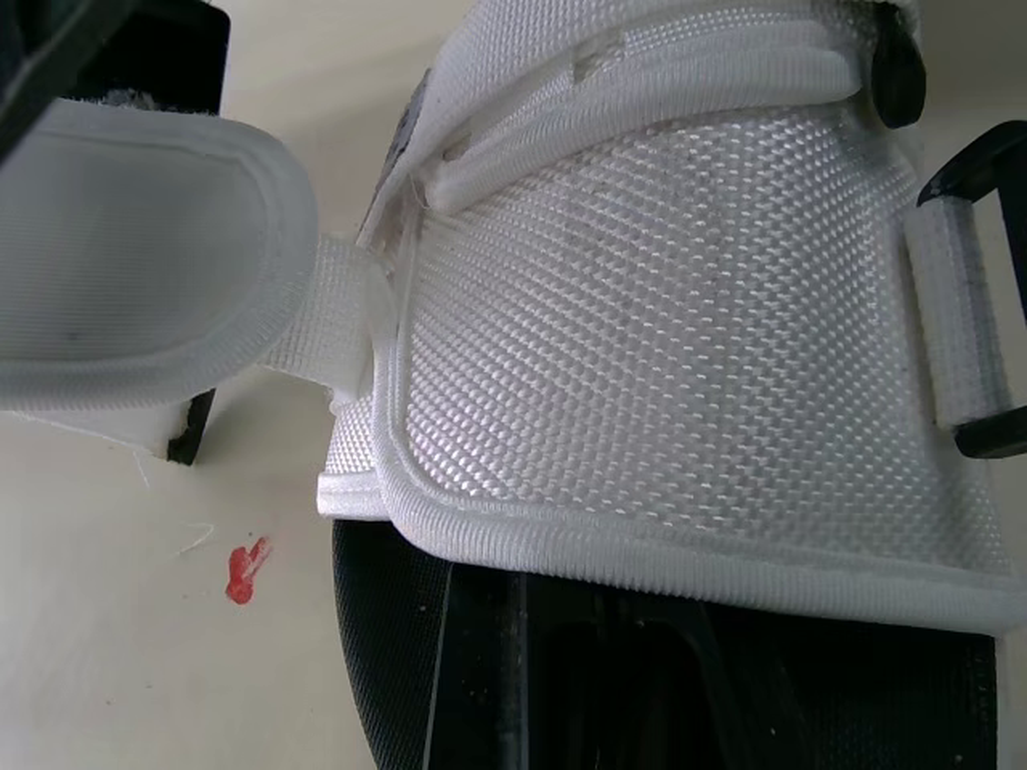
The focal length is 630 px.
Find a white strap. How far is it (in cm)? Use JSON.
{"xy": [965, 356], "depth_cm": 6.7}
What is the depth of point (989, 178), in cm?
7.0
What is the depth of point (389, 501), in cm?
7.1
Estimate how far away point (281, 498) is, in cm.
13.8
